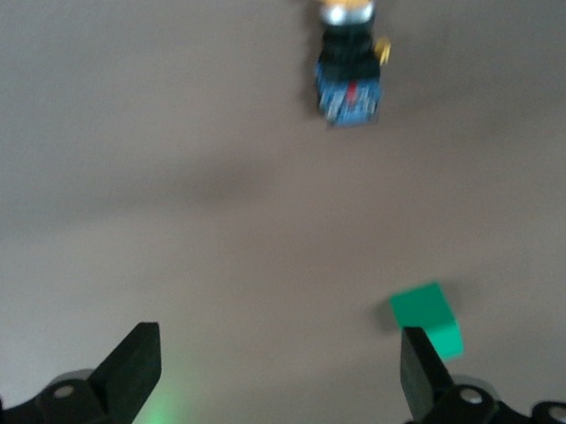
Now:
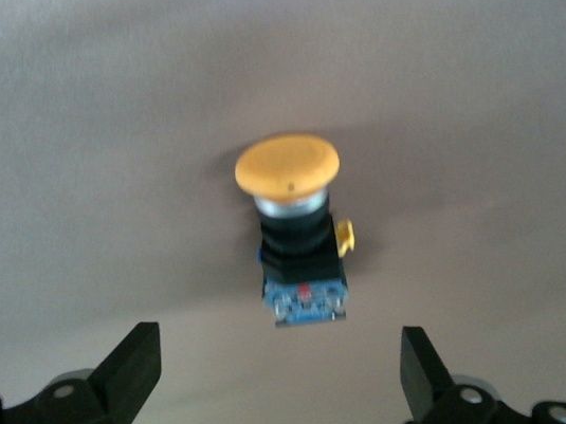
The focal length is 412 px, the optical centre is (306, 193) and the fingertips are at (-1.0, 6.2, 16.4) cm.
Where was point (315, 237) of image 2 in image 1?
[364, 45]
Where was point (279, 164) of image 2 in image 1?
out of view
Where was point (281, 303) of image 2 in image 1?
[333, 106]
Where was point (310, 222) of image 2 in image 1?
[362, 30]
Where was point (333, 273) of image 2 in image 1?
[375, 75]
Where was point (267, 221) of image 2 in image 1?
[329, 29]
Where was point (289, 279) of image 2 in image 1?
[342, 77]
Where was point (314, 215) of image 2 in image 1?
[365, 25]
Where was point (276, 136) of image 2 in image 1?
out of view
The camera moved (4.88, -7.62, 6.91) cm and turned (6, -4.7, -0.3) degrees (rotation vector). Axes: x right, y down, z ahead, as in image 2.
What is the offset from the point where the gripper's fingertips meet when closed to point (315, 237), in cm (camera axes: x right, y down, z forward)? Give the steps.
In image 1: (364, 45)
Lens distortion: small
Without the rotation = (364, 45) rotated by (-6, 4.7, 0.3) degrees = (397, 91)
Disparity in y = 91 − 237 = -146 px
Pixels from centre = 91 − 193 = -102 px
Depth = (focal length × move down − pixels from centre × move ahead) ÷ disparity = (412 × (-7.62) − (-102) × 6.91) ÷ (-146) = (-3139.44 − (-704.82)) ÷ (-146) = -2434.62 ÷ (-146) = 16.7 cm
Right of the camera = (x − centre x) × depth ÷ focal length = (315 − 306) × 16.7 ÷ 412 = 0.4 cm
Down from the camera = (y − centre y) × depth ÷ focal length = (237 − 193) × 16.7 ÷ 412 = 1.8 cm
From the fingertips = (right, down, depth) − fingertips = (0.4, 1.8, 16.7) − (-1.0, 6.2, 16.4) = (1.4, -4.4, 0.3) cm
If I closed now, would that point be between the fingertips? no
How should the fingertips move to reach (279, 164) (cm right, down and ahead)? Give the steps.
In image 1: out of view, so can't triangulate
Depth by eye ≈ 14.7 cm
Right of the camera = (x − centre x) × depth ÷ focal length = (279 − 306) × 14.7 ÷ 412 = -1.0 cm
Down from the camera = (y − centre y) × depth ÷ focal length = (164 − 193) × 14.7 ÷ 412 = -1.0 cm
From the fingertips = (right, down, depth) − fingertips = (-1.0, -1.0, 14.7) − (-1.0, 6.2, 16.4) = (0.0, -7.2, -1.7) cm
If I closed now, would that point be between the fingertips? no
